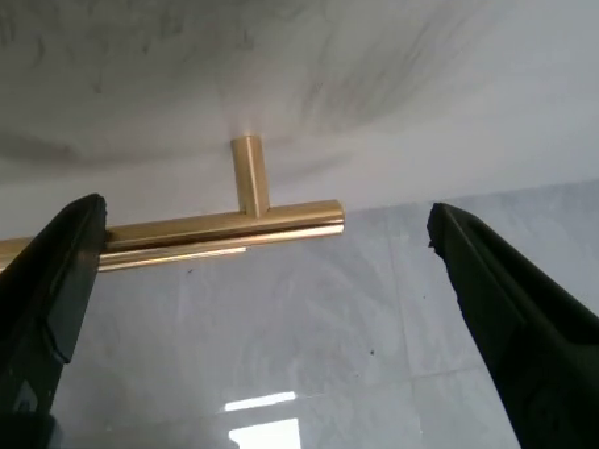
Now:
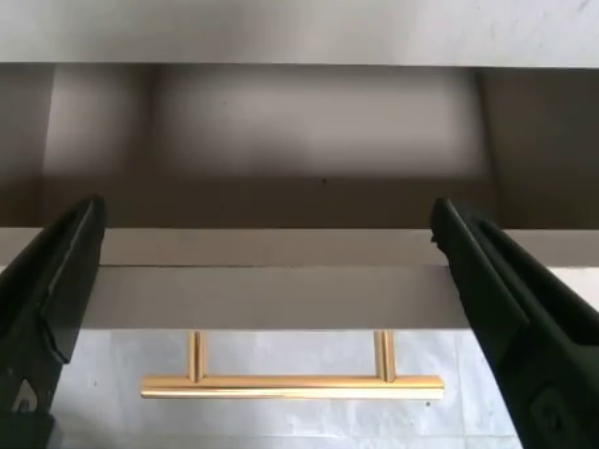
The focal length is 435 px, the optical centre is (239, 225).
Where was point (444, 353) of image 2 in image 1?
[384, 295]
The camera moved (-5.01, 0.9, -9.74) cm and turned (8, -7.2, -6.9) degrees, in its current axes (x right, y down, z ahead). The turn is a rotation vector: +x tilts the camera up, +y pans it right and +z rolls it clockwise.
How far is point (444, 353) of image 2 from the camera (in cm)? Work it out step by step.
Same point in image 1: (384, 295)
Lens distortion: small
With the camera's turn undone = (384, 295) rotated by (-8, 7.2, 6.9) degrees = (440, 387)
Disparity in y = 387 − 353 = 34 px
Pixels from centre = 387 − 225 = 162 px
Depth = (focal length × move down − pixels from centre × move ahead) / disparity = (435 × 0.9 − 162 × (-9.74)) / 34 = (391.5 − (-1577.88)) / 34 = 1969.38 / 34 = 57.9 cm
